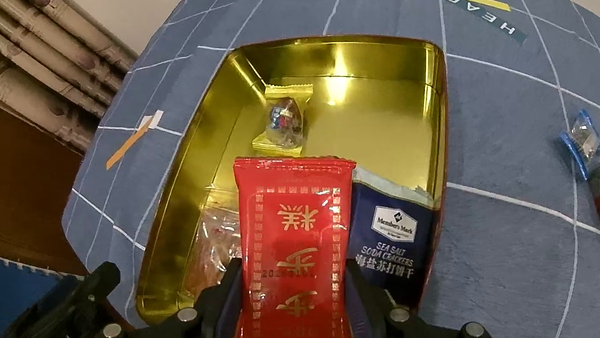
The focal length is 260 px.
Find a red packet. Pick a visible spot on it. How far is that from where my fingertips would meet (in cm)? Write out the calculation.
Where the fingertips would meet: pixel (294, 267), depth ≈ 12.9 cm
Red packet: pixel (293, 241), depth ≈ 11.7 cm
Forward = object depth − fingertip depth = 11.7 − 12.9 = -1.2 cm
Right of the fingertips ≈ -0.1 cm
Down from the fingertips ≈ -1.6 cm
Straight-line distance = √(forward² + right² + down²) = √((-1.2)² + (-0.1)² + (-1.6)²) = 2.0 cm
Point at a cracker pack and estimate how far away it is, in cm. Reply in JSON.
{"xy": [391, 237], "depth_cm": 13.6}
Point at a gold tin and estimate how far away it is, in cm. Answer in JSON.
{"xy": [221, 139], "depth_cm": 21.9}
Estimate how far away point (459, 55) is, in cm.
17.7
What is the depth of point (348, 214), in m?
0.122
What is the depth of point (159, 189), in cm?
24.8
